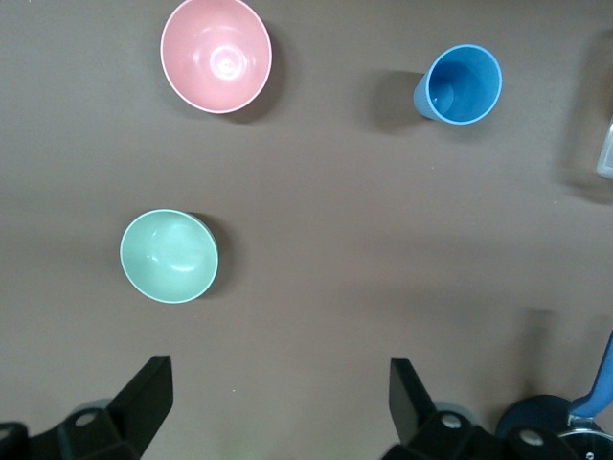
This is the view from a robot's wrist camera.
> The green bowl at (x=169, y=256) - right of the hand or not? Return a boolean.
false
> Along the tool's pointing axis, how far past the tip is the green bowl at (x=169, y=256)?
about 39.5 centimeters
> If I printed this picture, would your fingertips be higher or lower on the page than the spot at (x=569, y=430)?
higher
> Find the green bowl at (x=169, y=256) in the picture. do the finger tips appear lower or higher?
lower
